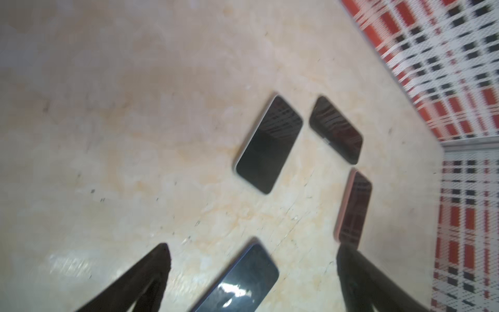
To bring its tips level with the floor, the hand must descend 6 inches.
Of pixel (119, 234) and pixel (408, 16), pixel (408, 16) is higher.
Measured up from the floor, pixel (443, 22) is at 4 inches.
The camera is 10 inches above the floor.
